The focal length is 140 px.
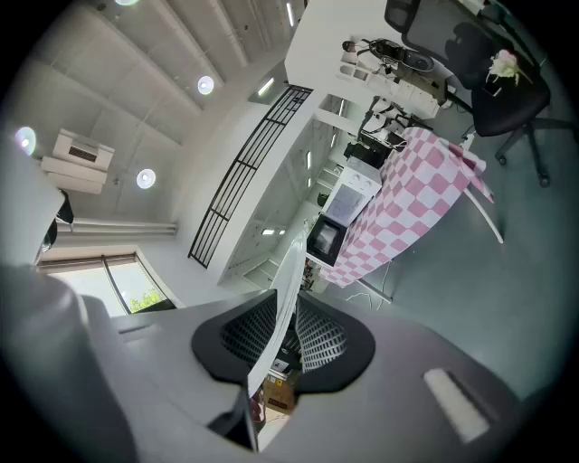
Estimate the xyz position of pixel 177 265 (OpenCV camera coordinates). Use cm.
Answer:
(-316.4, 106.0, 313.8)

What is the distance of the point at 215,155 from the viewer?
3.483 m

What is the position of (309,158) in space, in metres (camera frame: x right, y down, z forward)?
(0.730, -2.510, 4.576)

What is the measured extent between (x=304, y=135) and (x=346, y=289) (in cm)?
393.2

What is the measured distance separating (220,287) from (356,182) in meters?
4.223

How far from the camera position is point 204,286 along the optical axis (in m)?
3.207

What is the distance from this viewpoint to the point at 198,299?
8.738 feet

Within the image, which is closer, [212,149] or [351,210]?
[351,210]

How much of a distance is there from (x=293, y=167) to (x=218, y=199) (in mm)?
2469

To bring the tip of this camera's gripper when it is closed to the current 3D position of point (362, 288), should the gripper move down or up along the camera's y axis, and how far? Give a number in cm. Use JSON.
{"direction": "down", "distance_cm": 81.3}

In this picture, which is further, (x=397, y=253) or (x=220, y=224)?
(x=220, y=224)

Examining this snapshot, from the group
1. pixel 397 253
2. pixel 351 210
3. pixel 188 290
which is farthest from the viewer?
pixel 188 290

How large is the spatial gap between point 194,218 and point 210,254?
1.230 metres

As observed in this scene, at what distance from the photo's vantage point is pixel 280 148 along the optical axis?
10.259 ft

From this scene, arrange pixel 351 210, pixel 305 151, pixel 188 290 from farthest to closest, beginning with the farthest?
1. pixel 305 151
2. pixel 188 290
3. pixel 351 210

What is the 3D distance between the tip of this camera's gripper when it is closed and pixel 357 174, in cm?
80.4

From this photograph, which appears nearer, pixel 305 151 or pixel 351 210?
pixel 351 210

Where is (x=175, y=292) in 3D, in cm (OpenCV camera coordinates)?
(-257.9, 145.5, 235.0)

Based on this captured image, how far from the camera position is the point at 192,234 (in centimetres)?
373.3

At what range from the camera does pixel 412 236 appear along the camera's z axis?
53.5cm

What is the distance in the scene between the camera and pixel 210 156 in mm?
3498

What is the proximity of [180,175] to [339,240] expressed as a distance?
16.693 feet

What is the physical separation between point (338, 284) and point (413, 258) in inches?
31.47

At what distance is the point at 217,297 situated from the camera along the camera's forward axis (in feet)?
10.225

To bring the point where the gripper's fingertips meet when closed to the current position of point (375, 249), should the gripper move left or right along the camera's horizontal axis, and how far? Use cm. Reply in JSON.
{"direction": "right", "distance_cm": 49.9}

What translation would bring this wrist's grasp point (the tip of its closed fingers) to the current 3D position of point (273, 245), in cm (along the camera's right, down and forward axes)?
(-75.5, 78.1, 630.4)

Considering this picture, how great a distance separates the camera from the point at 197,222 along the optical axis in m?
3.678
